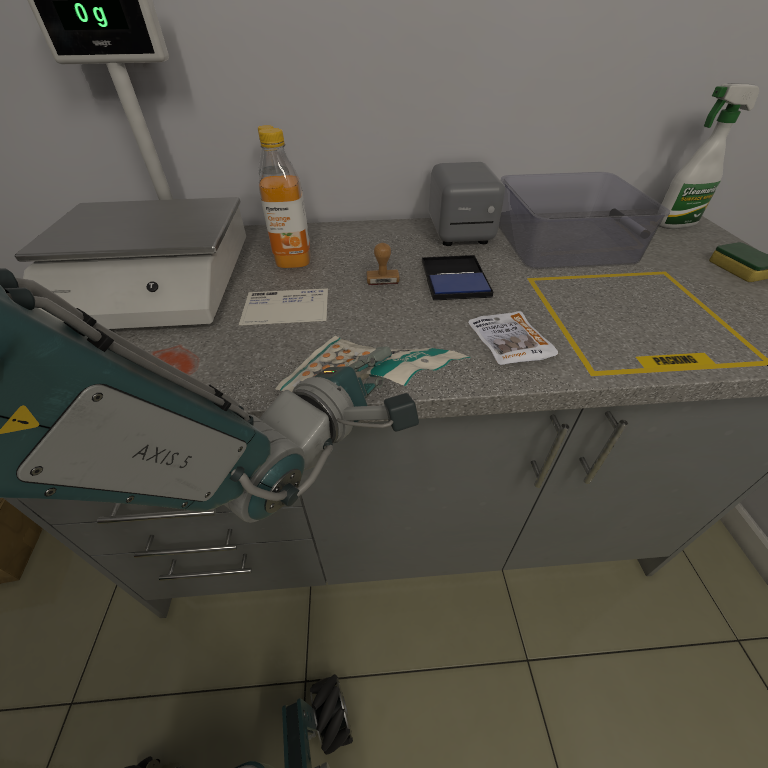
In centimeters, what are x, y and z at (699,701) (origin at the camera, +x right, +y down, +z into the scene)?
(81.1, 81.6, 102.6)

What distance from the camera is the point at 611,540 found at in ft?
3.374

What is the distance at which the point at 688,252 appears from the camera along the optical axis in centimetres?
84.7

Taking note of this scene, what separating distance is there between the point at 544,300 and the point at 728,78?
2.192 feet

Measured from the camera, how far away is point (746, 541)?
128.4cm

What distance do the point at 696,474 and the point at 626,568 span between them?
0.605 meters

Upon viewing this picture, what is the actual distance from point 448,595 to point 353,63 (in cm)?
136.3

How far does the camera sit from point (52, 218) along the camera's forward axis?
0.931 metres

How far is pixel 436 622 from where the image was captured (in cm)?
116.1

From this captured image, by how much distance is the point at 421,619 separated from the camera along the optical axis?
1.167m

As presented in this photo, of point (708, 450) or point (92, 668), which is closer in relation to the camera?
point (708, 450)

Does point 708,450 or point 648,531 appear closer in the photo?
point 708,450

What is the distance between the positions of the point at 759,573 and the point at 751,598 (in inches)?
3.94

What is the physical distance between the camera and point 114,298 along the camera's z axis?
640mm

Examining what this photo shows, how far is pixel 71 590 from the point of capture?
1.234 metres

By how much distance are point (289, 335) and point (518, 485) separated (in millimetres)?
531

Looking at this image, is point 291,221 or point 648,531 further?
point 648,531

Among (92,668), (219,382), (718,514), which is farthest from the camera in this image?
(92,668)

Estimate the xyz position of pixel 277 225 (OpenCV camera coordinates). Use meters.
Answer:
(-0.199, -0.297, 0.747)

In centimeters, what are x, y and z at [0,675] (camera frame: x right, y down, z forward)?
(-103.8, 78.9, 108.0)

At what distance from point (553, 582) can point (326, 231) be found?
121.3 cm

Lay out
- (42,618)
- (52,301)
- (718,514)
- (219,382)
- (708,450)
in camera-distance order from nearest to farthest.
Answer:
(52,301)
(219,382)
(708,450)
(718,514)
(42,618)

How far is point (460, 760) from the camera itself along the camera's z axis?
951mm
